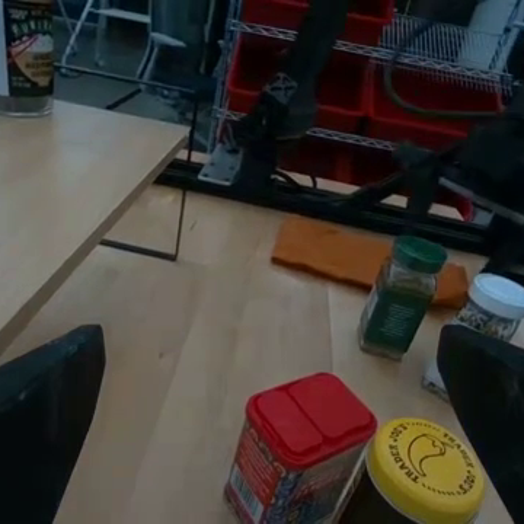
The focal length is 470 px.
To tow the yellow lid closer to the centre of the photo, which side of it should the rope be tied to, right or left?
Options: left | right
left
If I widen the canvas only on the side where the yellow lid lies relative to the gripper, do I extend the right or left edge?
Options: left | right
right
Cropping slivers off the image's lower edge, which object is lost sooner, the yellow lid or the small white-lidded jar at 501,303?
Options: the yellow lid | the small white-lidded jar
the yellow lid
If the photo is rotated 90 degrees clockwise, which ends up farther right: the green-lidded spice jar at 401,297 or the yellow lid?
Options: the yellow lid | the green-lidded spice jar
the green-lidded spice jar
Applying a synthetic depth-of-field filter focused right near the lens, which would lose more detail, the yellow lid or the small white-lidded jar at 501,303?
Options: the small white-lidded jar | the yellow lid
the small white-lidded jar
